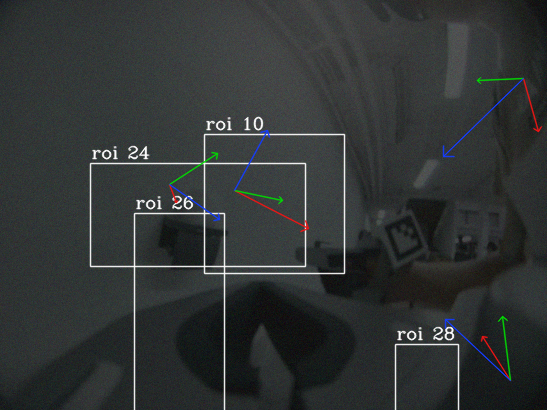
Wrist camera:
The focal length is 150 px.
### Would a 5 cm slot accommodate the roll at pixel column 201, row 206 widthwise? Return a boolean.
false

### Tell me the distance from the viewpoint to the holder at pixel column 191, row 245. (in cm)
approximately 36.0 cm

